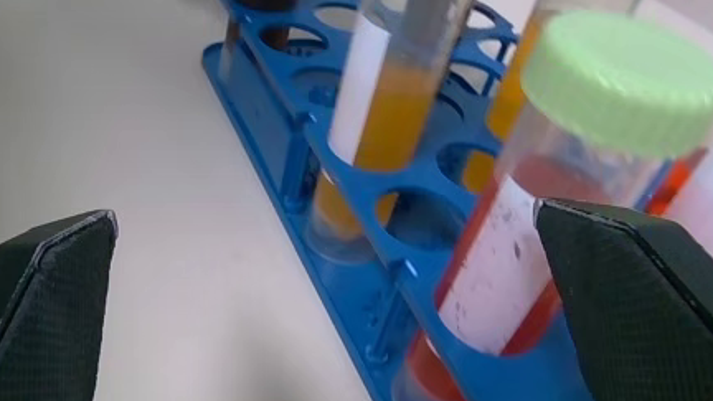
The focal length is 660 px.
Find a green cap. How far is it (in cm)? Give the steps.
Position in the image: (614, 80)
Edges: (538, 41), (709, 127)
Span in pixels = √((709 − 538)² + (127 − 41)²) = 191 px
True span ≈ 3.2 cm
Distance = focal length × true span ÷ span in pixels = 660 × 3.2 ÷ 191 = 11.1 cm
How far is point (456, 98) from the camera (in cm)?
23.5
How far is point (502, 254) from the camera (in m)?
0.136
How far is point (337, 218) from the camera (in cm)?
21.3
